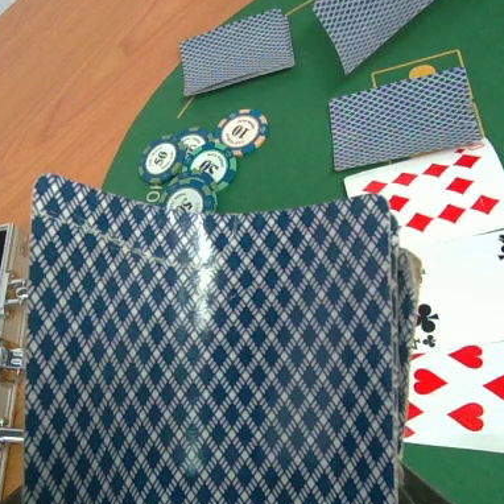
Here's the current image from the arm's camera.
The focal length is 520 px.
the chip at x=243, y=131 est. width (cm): 3
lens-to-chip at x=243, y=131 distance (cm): 37
